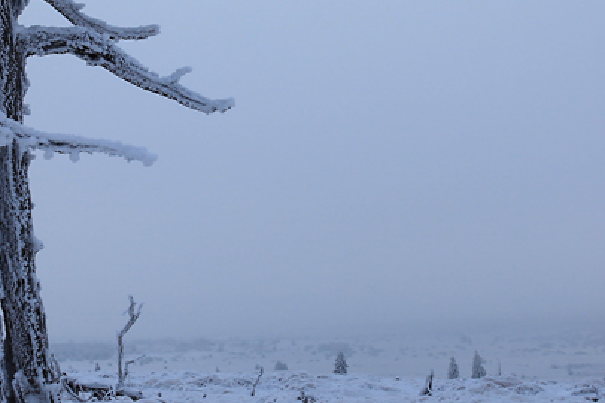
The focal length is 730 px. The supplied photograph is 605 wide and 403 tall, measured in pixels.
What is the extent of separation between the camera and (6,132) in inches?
147

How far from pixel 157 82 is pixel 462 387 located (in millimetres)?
8791

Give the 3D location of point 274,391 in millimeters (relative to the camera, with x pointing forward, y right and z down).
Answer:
(11067, -497, 2662)

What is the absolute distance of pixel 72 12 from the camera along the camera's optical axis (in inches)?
218

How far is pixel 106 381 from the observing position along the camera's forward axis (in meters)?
11.8

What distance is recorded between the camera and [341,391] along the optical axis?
11.6 m

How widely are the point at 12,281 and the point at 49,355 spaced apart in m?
0.59

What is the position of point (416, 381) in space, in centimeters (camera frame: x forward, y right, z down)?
(1364, 176, 295)

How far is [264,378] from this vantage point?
13160mm

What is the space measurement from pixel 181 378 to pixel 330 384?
8.60 ft

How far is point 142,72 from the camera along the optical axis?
5694mm

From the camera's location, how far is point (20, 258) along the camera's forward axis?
488cm

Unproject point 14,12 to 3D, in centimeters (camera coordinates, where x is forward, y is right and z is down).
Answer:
(514, -218, -142)

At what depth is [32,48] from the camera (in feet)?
16.9

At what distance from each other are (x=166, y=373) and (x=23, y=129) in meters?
11.1

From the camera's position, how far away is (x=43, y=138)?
149 inches
